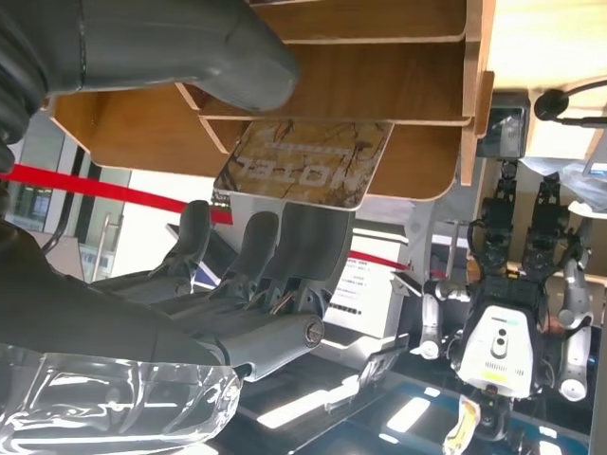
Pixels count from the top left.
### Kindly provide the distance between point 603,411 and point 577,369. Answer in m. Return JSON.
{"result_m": 1.9}

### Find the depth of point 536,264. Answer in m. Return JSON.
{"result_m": 1.8}

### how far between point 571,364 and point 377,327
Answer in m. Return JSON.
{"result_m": 5.8}

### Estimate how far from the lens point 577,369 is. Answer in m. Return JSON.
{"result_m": 1.7}

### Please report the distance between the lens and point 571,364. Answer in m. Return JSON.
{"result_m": 1.7}

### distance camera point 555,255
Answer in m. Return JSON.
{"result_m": 1.9}

